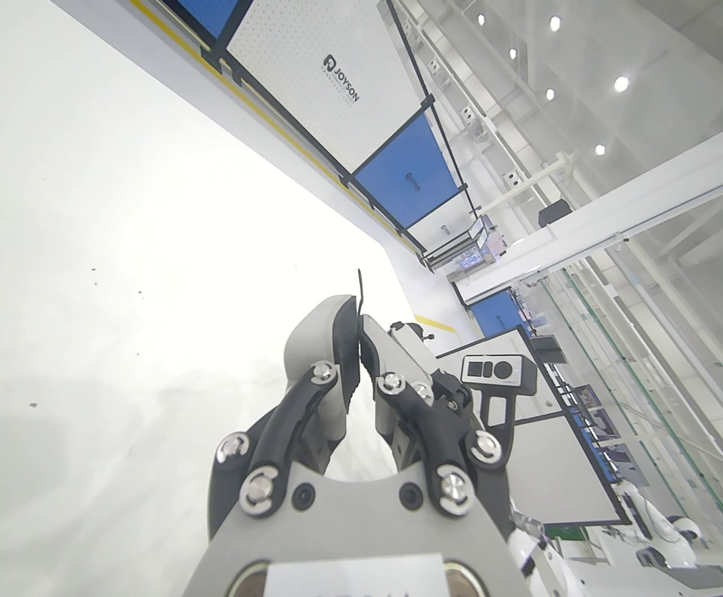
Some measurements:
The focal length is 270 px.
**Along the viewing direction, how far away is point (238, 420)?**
8.2 inches

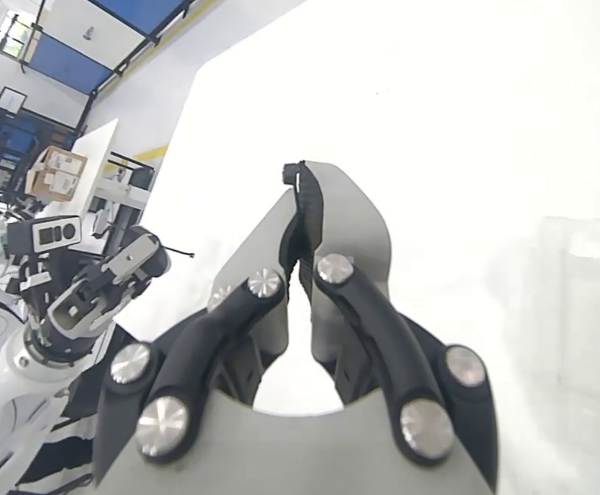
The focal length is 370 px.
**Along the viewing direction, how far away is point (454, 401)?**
2.8 inches

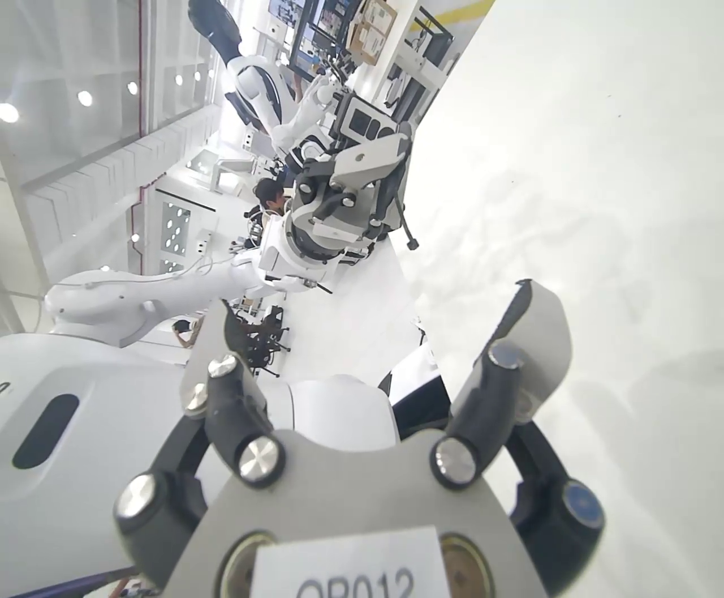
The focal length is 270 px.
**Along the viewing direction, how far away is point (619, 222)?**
7.6 inches

